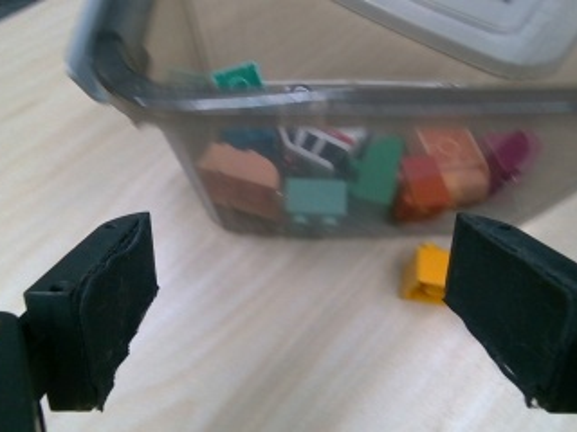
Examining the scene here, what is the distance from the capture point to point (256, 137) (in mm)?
143

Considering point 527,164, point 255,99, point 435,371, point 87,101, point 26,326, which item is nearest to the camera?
point 26,326

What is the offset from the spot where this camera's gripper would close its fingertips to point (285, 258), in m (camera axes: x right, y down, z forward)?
(-0.006, 0.018, 0.119)

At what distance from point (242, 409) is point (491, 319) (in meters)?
0.148

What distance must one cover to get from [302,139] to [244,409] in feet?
0.450

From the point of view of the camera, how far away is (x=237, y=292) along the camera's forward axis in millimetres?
222

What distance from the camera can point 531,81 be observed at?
304 millimetres

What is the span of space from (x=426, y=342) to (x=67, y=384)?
18.7 centimetres

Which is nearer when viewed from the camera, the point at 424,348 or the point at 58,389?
the point at 58,389

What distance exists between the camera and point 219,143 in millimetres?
147

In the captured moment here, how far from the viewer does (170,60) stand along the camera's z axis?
18.9 centimetres

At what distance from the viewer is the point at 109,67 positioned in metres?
0.124

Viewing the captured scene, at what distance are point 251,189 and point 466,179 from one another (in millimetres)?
95

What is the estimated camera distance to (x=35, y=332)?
0.064 meters

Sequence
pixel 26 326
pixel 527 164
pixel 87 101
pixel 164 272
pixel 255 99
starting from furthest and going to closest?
pixel 87 101
pixel 164 272
pixel 527 164
pixel 255 99
pixel 26 326

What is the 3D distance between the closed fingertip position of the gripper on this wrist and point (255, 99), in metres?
0.045

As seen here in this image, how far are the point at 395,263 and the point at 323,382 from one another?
0.079 m

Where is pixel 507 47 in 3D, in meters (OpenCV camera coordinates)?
(0.169, -0.131, 0.310)

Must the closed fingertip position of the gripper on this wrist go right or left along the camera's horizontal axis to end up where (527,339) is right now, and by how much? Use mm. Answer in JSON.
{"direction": "right", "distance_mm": 41}

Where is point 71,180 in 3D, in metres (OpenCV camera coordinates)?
(-0.147, -0.024, 0.256)

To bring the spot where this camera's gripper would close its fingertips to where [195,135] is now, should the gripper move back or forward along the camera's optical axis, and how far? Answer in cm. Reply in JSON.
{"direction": "forward", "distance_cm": 3.0}

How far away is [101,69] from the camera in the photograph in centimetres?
12.4

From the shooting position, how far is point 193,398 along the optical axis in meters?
0.195

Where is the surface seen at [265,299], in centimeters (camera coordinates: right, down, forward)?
(-1.3, 4.7, 22.1)

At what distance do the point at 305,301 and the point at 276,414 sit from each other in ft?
0.196

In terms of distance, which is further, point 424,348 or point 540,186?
point 424,348
